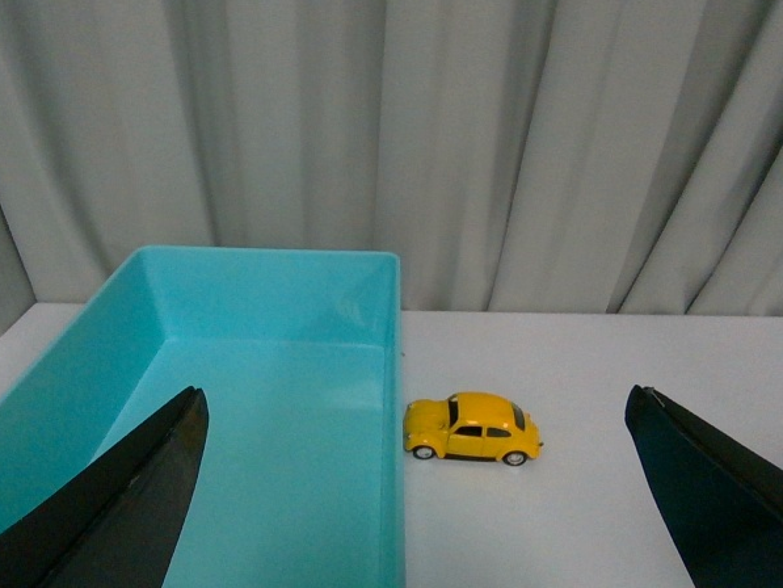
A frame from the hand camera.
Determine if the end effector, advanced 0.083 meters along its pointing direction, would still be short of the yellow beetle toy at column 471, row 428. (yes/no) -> yes
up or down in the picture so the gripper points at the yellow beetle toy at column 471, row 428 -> down
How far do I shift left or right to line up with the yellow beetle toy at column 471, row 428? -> right: 0.071 meters
